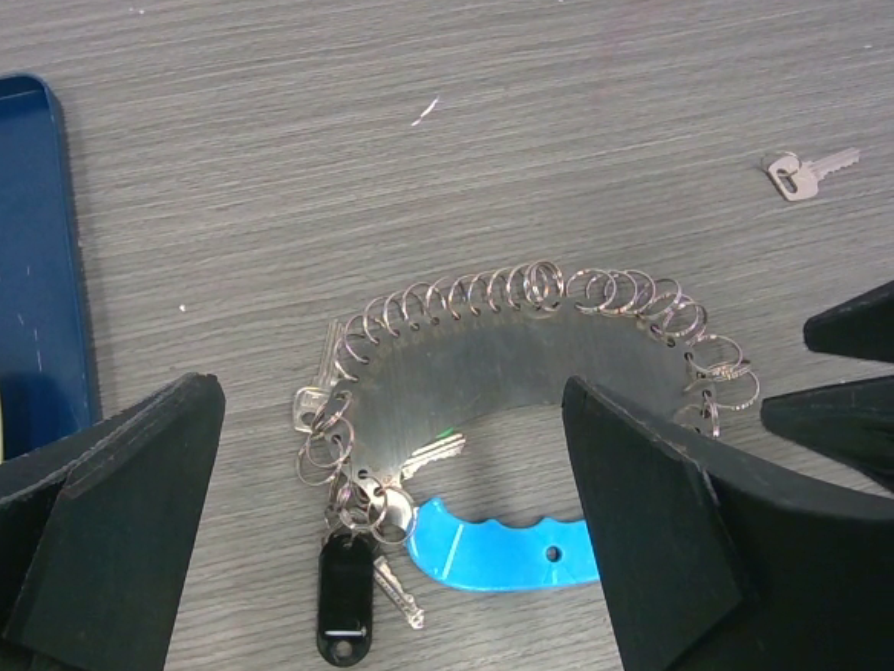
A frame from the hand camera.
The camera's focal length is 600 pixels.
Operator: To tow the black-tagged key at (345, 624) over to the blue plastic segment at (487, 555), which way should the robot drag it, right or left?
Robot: right
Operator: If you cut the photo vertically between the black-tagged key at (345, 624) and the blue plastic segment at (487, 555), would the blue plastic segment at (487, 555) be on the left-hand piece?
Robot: no
